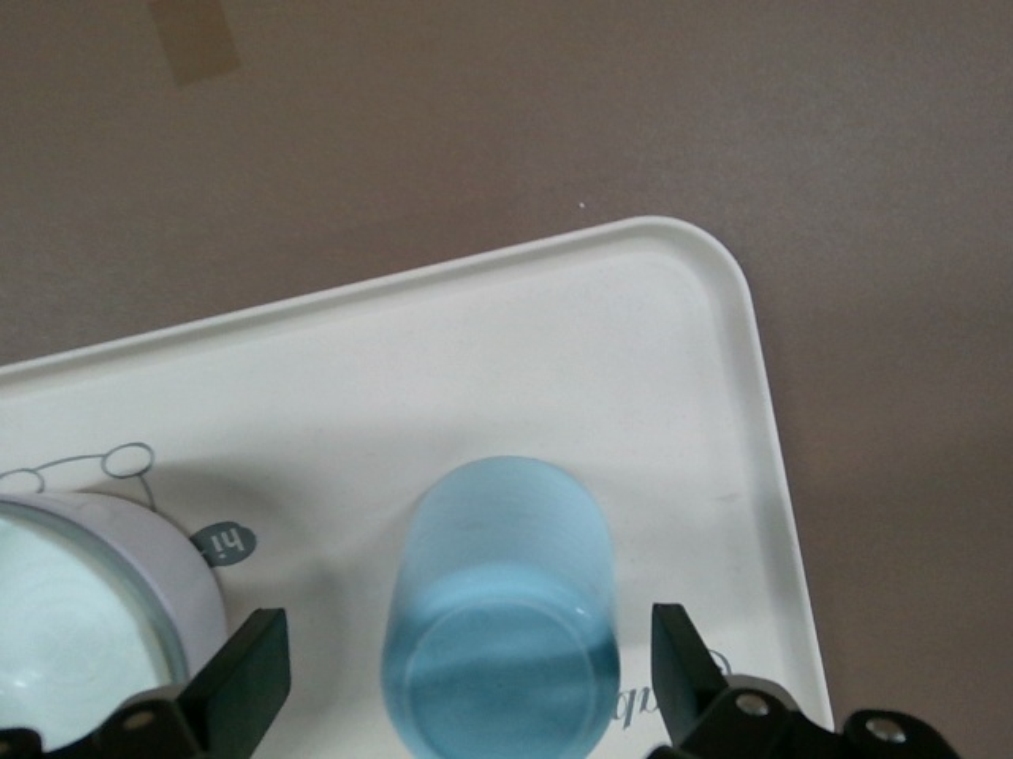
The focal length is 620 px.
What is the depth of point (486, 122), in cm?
21.0
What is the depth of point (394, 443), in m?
0.216
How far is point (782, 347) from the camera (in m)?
0.216
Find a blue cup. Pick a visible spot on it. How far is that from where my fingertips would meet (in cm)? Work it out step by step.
Where the fingertips would meet: at (472, 618), depth: about 16.4 cm
Blue cup: at (502, 609), depth: about 13.4 cm
Ahead = object depth - fingertip depth = 13.4 - 16.4 = -3.0 cm
Right of the fingertips: about 0.8 cm
Down from the fingertips: about -1.3 cm
Total distance = sqrt(ahead^2 + right^2 + down^2) = sqrt((-3.0)^2 + 0.8^2 + (-1.3)^2) = 3.4 cm
